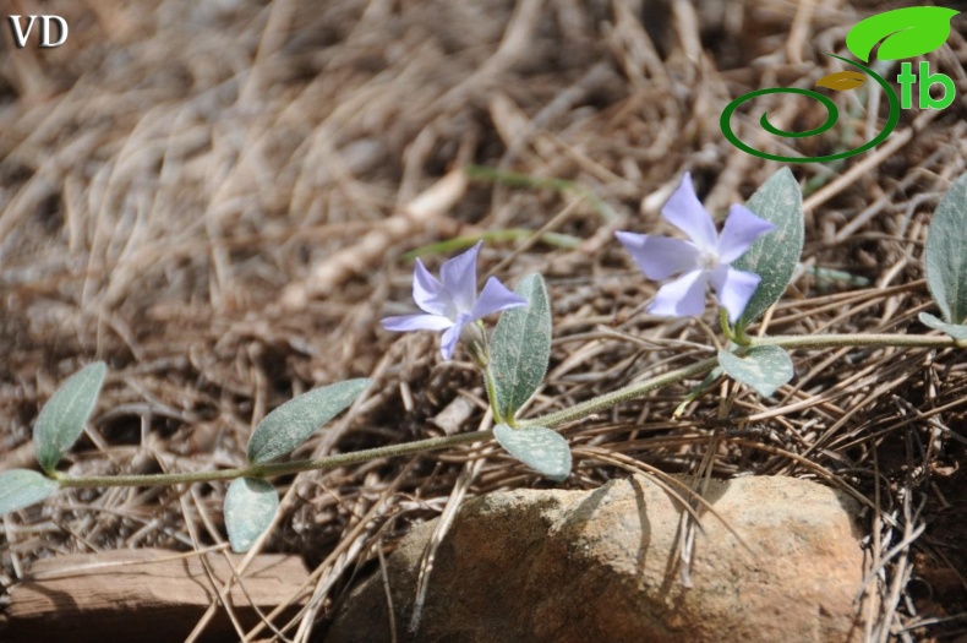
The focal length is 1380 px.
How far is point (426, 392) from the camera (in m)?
0.356
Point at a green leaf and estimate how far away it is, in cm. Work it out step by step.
Location: (774, 244)
Edge pixels: (742, 330), (787, 168)
Apparent size = sqrt((787 - 742)**2 + (330 - 168)**2) = 168 px
Physical size ~ 3.6 cm
Distance from the camera = focal length * physical size / apparent size = 1380 * 3.6 / 168 = 29.6 cm
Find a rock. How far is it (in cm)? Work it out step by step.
Location: (627, 568)
Edge pixels: (348, 598), (862, 554)
Apparent size = sqrt((862 - 348)**2 + (598 - 554)**2) = 516 px
Physical size ~ 10.6 cm
Distance from the camera = focal length * physical size / apparent size = 1380 * 10.6 / 516 = 28.3 cm
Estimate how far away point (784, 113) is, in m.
0.421
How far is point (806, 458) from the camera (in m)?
0.302
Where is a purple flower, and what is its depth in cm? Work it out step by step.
Location: (698, 256)
Edge pixels: (632, 256), (775, 227)
Apparent size = sqrt((775 - 632)**2 + (256 - 227)**2) = 146 px
Physical size ~ 2.9 cm
Distance from the camera = focal length * physical size / apparent size = 1380 * 2.9 / 146 = 27.4 cm
